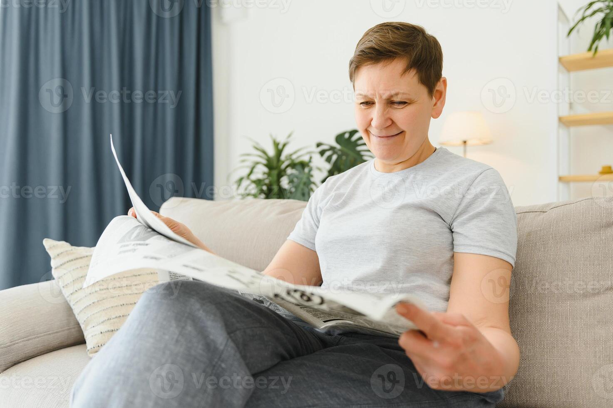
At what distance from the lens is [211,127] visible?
373cm

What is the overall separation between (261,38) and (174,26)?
0.63m

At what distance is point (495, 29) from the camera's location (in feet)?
9.03

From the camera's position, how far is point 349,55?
3.22 m

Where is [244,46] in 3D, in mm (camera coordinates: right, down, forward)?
(-470, -1201, 3748)

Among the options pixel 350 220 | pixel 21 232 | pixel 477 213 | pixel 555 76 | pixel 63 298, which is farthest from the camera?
pixel 21 232

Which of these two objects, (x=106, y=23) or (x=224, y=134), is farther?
(x=224, y=134)

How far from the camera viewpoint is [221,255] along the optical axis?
1571 millimetres

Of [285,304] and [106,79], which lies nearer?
[285,304]

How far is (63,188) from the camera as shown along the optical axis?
9.70 feet

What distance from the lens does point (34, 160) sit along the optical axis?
2863mm

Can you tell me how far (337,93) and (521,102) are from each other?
1155 millimetres

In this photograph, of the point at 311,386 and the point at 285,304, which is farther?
the point at 285,304

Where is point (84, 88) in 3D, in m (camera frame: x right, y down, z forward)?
(-1.37, -0.71, 3.03)

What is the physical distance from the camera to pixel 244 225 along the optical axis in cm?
160

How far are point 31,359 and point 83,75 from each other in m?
2.17

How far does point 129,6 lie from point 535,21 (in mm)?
2511

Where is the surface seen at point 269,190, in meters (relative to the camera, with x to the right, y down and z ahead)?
(-0.23, -0.09, 3.10)

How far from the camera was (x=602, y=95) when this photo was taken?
2.49m

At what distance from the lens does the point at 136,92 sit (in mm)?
3281

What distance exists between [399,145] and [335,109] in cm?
234

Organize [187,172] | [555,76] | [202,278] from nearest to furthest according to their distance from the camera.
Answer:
[202,278] → [555,76] → [187,172]

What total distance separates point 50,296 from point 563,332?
4.45 feet
